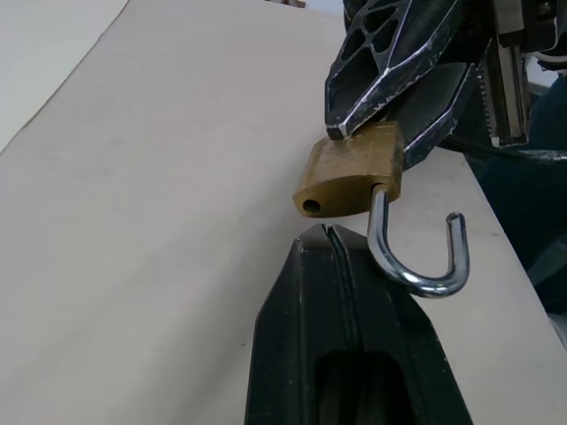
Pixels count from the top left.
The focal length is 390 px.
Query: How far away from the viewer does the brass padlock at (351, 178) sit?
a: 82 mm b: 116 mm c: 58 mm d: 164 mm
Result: a
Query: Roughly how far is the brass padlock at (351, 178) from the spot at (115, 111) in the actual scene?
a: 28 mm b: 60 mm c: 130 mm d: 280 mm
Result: d
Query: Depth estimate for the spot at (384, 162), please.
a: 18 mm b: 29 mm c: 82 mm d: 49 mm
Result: c
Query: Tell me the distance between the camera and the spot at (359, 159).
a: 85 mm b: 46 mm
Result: a
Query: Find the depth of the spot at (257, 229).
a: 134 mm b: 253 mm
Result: b
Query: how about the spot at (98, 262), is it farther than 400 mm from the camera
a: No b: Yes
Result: a
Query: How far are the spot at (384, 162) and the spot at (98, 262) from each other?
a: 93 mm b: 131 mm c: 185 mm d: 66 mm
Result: c
